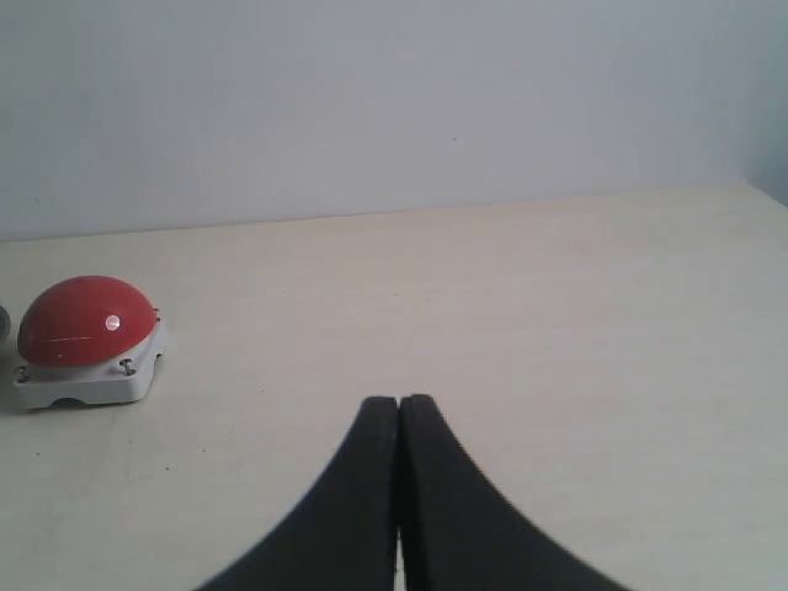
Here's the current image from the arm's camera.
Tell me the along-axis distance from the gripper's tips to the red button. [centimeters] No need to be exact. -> Approx. 28 centimeters
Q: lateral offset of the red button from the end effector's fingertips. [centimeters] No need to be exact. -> Left: 21 centimeters
